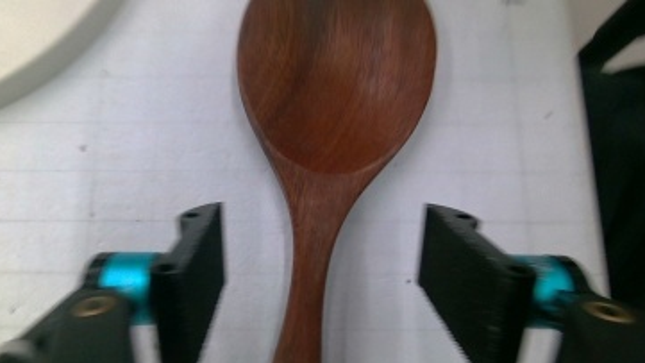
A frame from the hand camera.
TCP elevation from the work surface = 3.3 cm
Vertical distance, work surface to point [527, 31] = 0.0 cm
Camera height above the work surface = 14.6 cm
